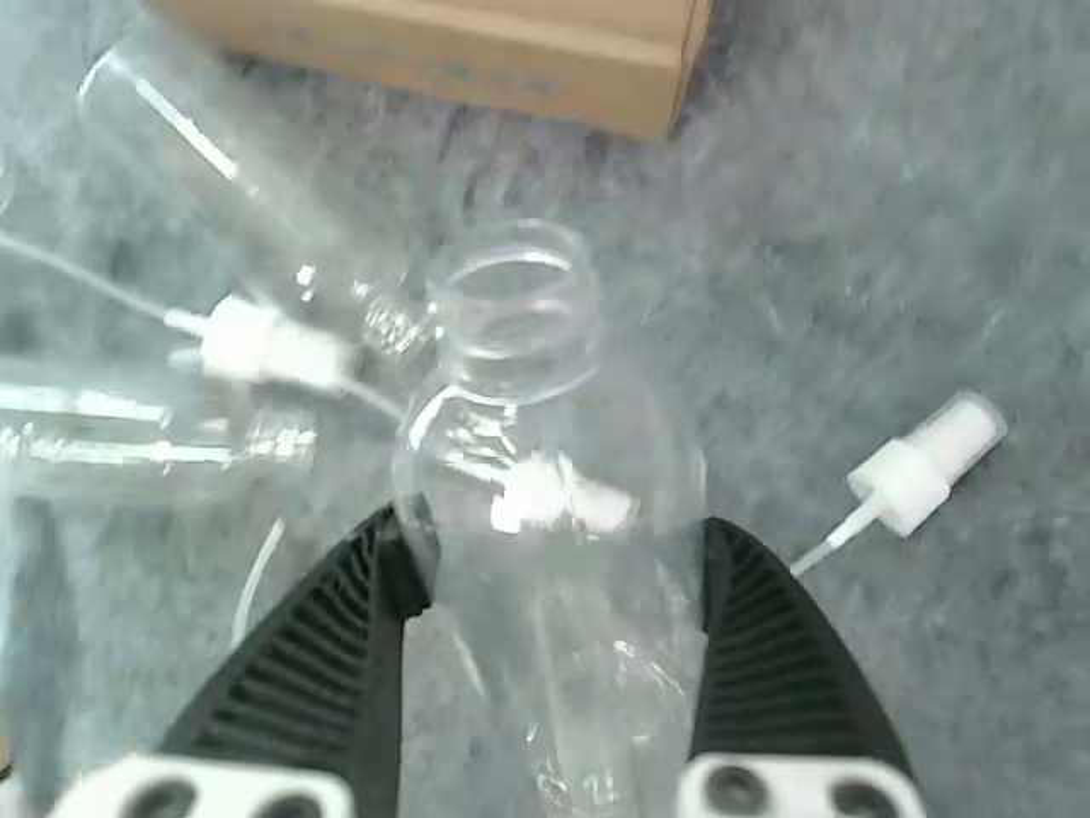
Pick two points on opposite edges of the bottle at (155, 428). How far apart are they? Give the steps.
Physical size ≈ 3.8 cm
Edges: (148, 501), (160, 384)
Apparent size = sqrt((160 - 148)^2 + (501 - 384)^2) = 118 px
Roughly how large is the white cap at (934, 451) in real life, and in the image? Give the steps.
Physical size ≈ 4.9 cm
Edges: (872, 511), (987, 402)
Apparent size = sqrt((987 - 872)^2 + (511 - 402)^2) = 158 px
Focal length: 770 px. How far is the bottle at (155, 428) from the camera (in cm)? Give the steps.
Distance from the camera = focal length * physical size / apparent size = 770 * 3.8 / 118 = 24.8 cm
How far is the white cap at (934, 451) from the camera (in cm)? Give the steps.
Distance from the camera = focal length * physical size / apparent size = 770 * 4.9 / 158 = 23.9 cm
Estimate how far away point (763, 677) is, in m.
0.094
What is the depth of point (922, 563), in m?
0.235
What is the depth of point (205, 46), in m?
0.252
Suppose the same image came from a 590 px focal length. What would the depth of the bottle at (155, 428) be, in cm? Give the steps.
Distance from the camera = focal length * physical size / apparent size = 590 * 3.8 / 118 = 19.0 cm
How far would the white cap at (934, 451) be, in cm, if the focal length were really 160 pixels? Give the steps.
Distance from the camera = focal length * physical size / apparent size = 160 * 4.9 / 158 = 5.0 cm
